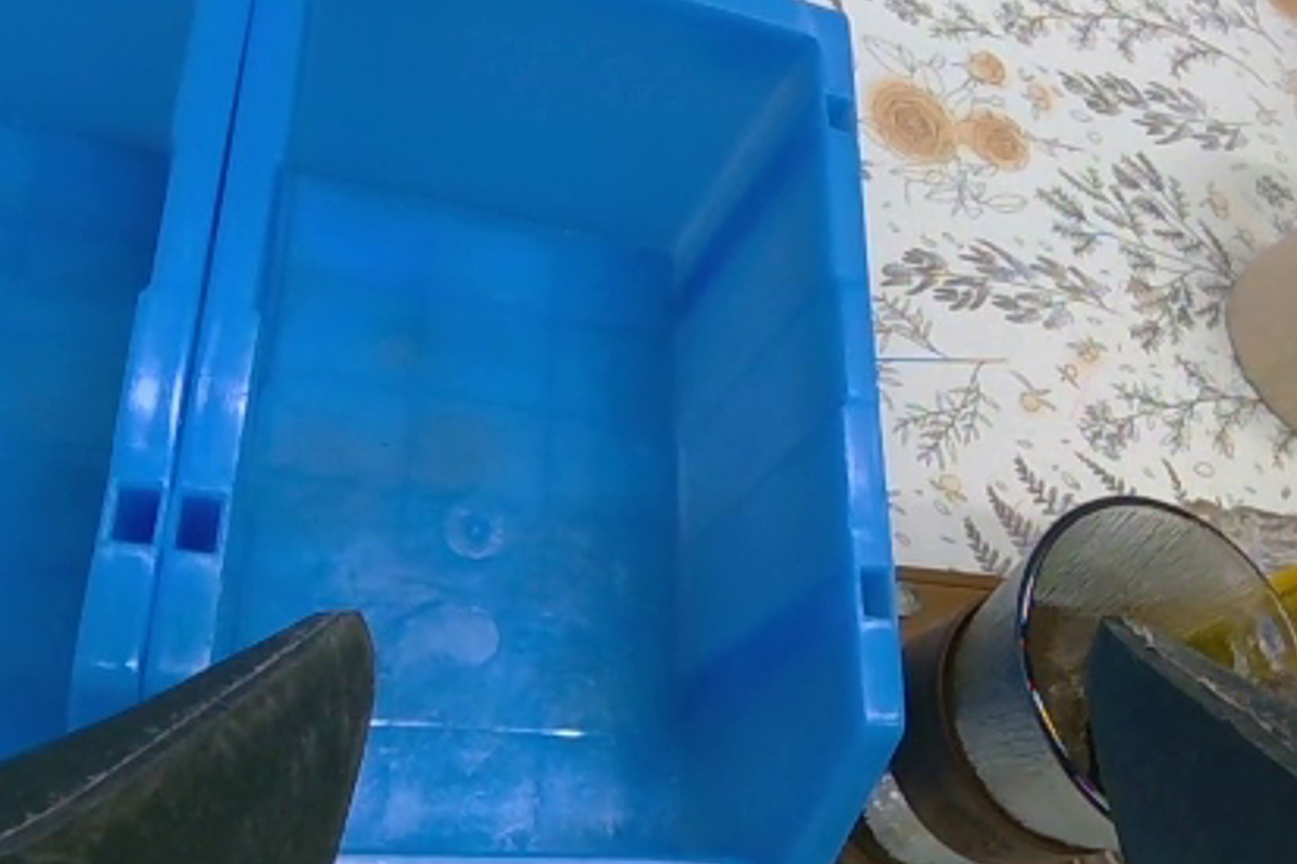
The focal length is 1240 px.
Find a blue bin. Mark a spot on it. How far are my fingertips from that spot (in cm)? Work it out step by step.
Where the fingertips would meet: pixel (730, 650), depth ~ 14.9 cm
Blue bin: pixel (532, 403), depth ~ 38.4 cm
Ahead = object depth - fingertip depth = 38.4 - 14.9 = 23.5 cm
Right of the fingertips ~ -6.4 cm
Down from the fingertips ~ -4.8 cm
Distance = sqrt(ahead**2 + right**2 + down**2) = sqrt(23.5**2 + (-6.4)**2 + (-4.8)**2) = 24.8 cm
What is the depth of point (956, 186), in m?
0.498
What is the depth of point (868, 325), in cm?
30.6
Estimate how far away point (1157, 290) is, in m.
0.522
